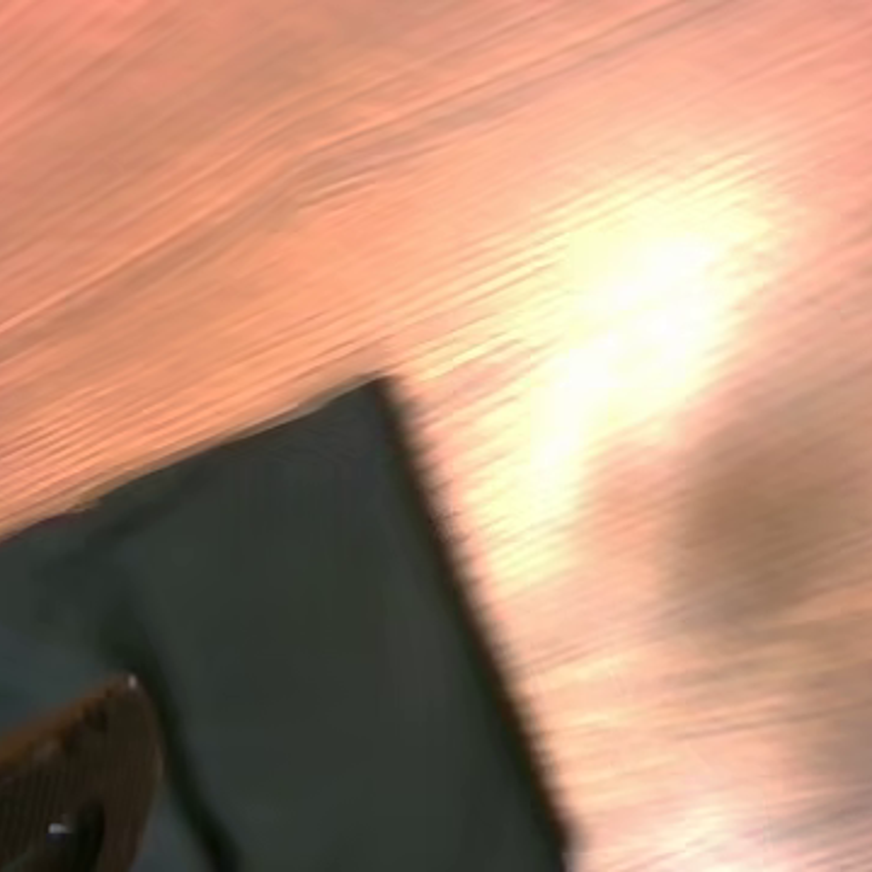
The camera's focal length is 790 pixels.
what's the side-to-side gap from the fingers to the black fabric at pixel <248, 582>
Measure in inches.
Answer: 4.5 in left.
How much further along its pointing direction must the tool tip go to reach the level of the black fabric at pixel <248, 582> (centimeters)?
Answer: Around 19.8 cm.
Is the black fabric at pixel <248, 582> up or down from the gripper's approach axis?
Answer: Down.
